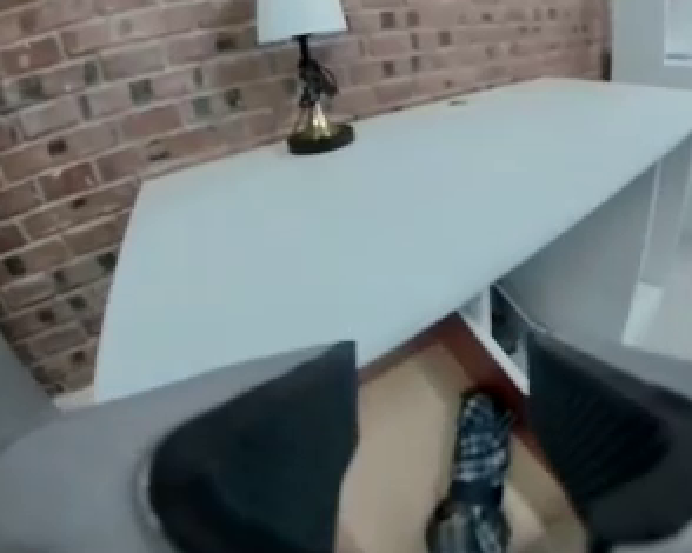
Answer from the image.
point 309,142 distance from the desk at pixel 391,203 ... 26.7 centimeters
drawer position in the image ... 382,490
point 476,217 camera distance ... 34.5 centimeters
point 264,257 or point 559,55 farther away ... Point 559,55
